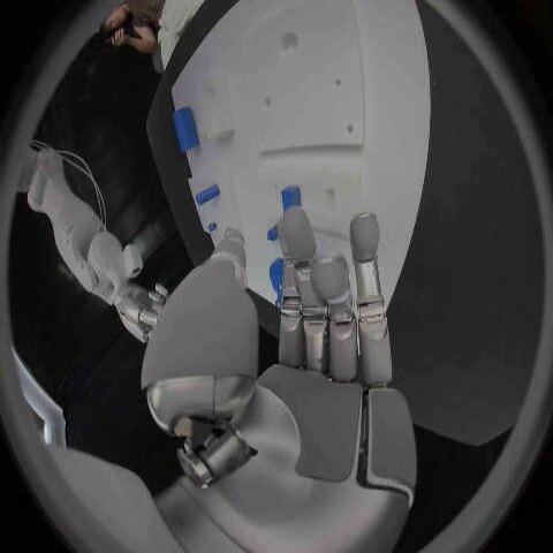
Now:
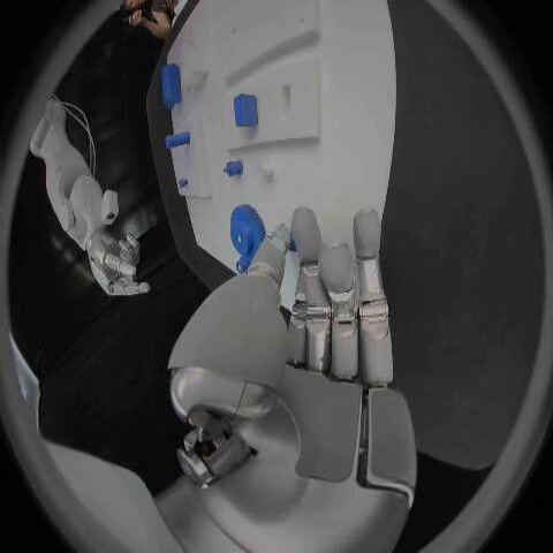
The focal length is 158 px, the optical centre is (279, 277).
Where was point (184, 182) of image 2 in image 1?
[213, 226]
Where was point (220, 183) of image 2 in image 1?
[256, 238]
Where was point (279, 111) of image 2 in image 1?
[324, 206]
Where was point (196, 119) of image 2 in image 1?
[225, 175]
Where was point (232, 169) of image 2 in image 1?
[274, 236]
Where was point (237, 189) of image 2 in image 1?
[275, 248]
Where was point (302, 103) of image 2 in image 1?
[346, 207]
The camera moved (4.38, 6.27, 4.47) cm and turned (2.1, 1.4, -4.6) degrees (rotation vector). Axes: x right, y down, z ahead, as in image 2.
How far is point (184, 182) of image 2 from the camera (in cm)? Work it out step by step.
In image 1: (213, 226)
Lens distortion: too large to triangulate
Estimated depth: about 23.1 cm
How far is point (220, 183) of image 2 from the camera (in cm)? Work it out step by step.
In image 1: (256, 238)
Lens distortion: too large to triangulate
Estimated depth: about 19.9 cm
